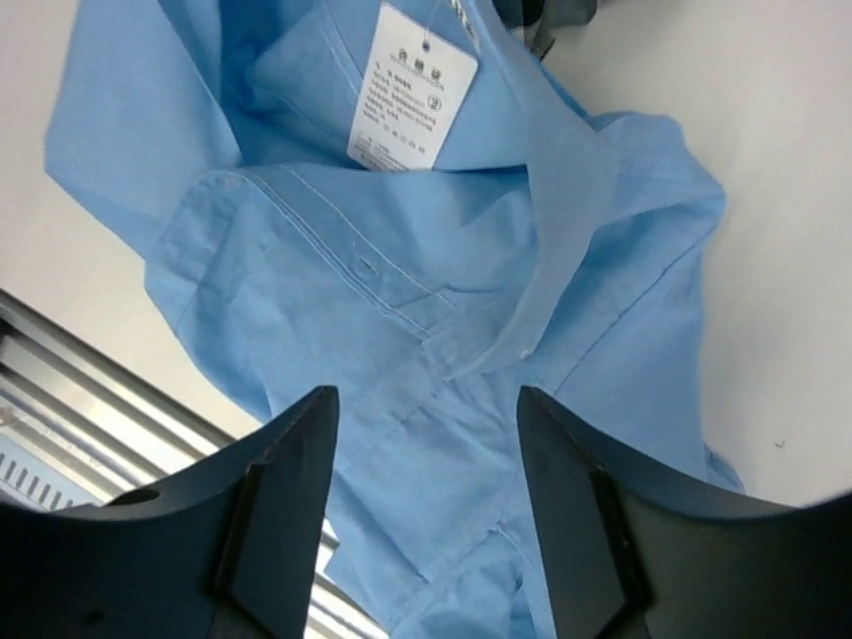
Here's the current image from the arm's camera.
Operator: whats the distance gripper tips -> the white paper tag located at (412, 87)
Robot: Roughly 16.3 centimetres.
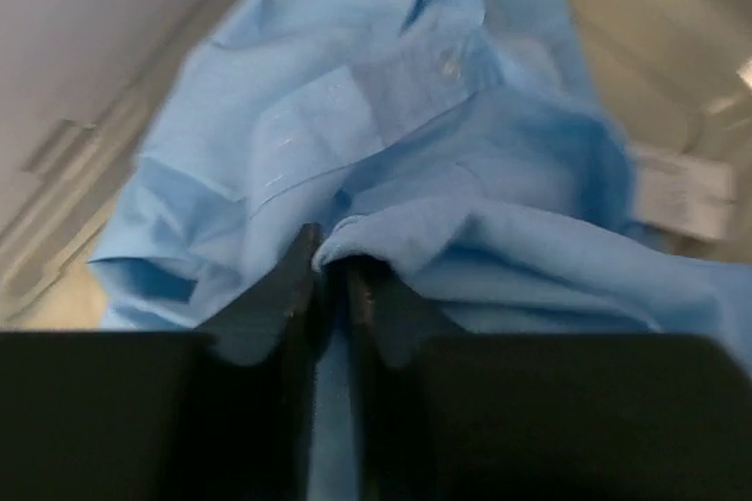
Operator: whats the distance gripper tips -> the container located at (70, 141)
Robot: Roughly 19.8 centimetres.
